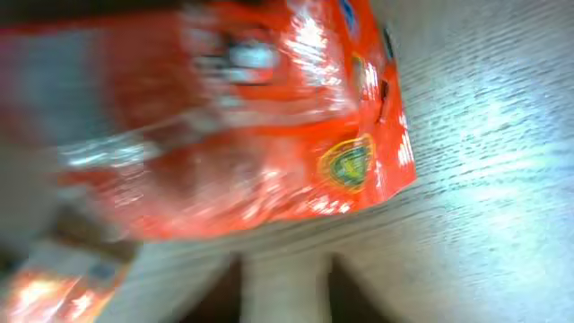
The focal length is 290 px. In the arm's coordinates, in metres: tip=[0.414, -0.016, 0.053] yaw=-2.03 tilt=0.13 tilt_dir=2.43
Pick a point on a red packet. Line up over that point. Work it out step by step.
Red packet: pixel (224, 117)
Spot straight below the gripper: (286, 212)
Gap right in the image ≈ -0.019 m
Gap up in the image ≈ 0.044 m
Image right, in the arm's axes = (cos(yaw), sin(yaw)) = (cos(-2.03), sin(-2.03)) = (-0.443, -0.896)
Image up, in the arm's axes = (-sin(yaw), cos(yaw)) = (0.896, -0.443)
Move = gap right × image right + gap up × image up = -0.019 × (-0.443, -0.896) + 0.044 × (0.896, -0.443) = (0.048, -0.002) m
Target = tip + move = (0.414, -0.016) + (0.048, -0.002) = (0.462, -0.018) m
Distance to move = √(0.048² + (-0.002)²) = 0.048 m
Lined up before the move (within 0.02 m)? 0.048 ≥ 0.02, so no
